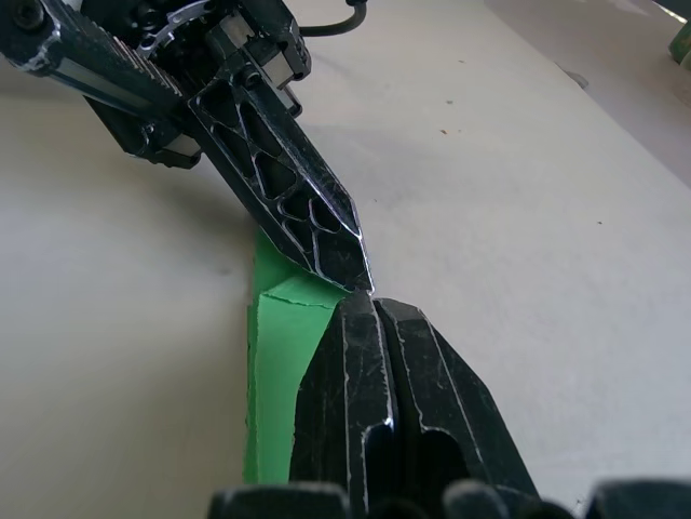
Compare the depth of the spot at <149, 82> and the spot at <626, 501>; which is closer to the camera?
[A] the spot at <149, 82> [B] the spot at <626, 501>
B
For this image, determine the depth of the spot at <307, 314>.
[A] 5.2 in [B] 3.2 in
A
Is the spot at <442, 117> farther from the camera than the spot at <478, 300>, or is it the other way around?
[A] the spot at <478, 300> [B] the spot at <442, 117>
B
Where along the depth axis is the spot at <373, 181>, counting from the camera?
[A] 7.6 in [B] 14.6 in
A
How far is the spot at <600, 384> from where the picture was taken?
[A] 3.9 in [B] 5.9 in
B
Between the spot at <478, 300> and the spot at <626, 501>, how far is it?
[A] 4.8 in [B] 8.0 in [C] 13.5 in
A
